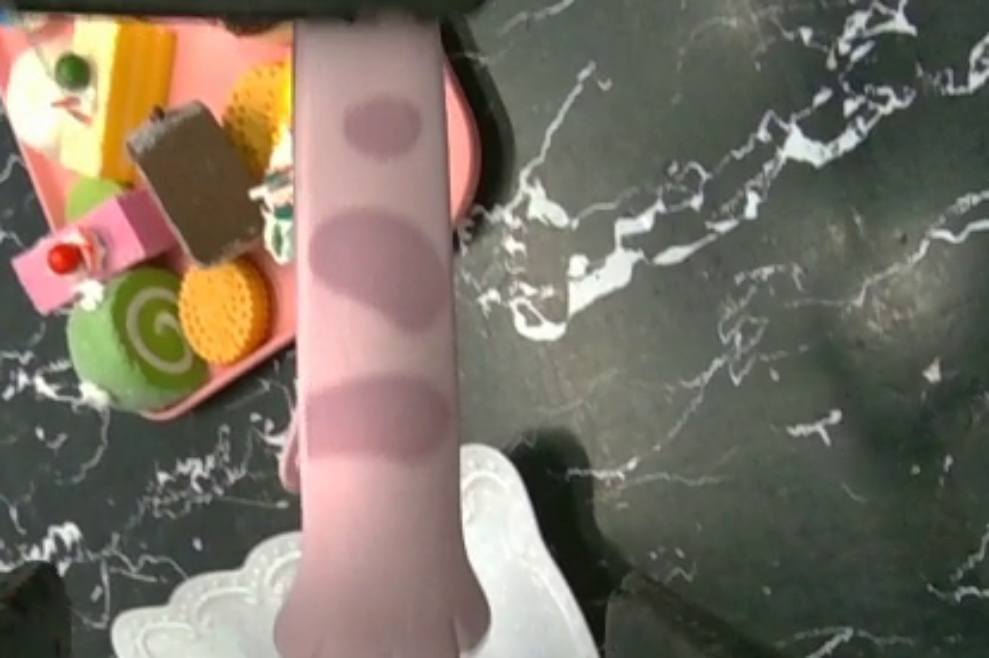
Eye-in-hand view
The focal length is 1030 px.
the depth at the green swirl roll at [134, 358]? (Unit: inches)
17.0
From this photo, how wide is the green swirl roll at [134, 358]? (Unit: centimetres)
4.7
